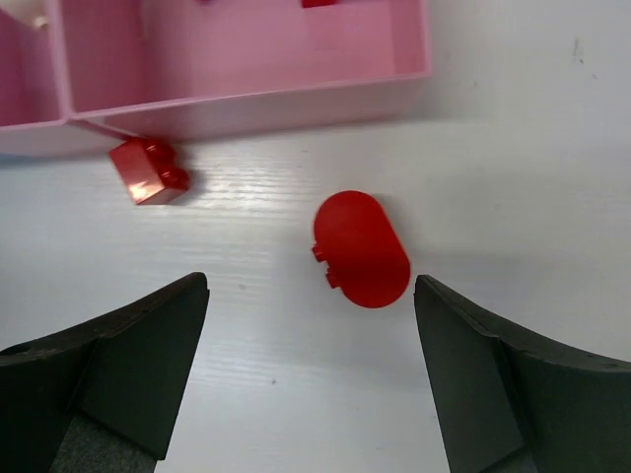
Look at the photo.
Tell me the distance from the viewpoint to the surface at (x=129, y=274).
Around 23.6 cm.
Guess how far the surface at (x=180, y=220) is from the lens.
Around 23.2 cm.
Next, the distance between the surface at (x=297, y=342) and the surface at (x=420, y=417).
Around 8.8 cm.
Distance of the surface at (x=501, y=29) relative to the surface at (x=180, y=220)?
Around 21.3 cm.
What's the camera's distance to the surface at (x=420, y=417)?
Around 23.4 cm.
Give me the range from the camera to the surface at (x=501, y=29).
Around 21.2 cm.
